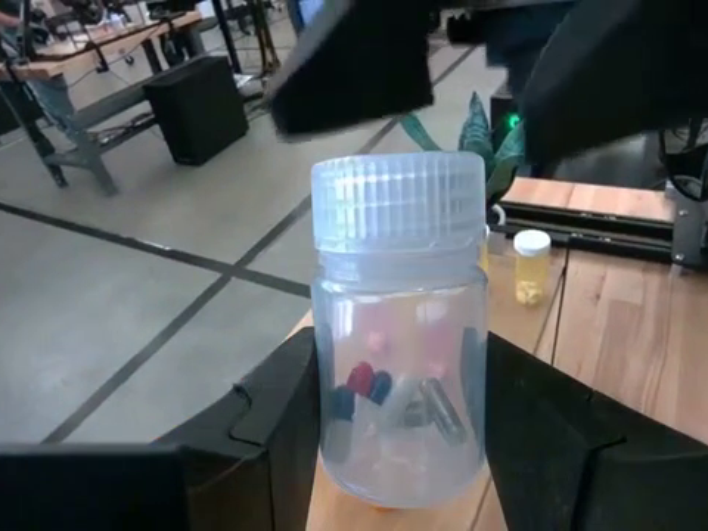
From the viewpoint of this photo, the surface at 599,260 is 64.8 cm away.
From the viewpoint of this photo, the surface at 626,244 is 63.9 cm away.
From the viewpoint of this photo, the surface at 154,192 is 311.1 cm away.
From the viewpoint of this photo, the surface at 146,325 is 205.9 cm away.
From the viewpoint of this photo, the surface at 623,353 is 52.1 cm away.
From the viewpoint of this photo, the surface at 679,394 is 47.0 cm away.
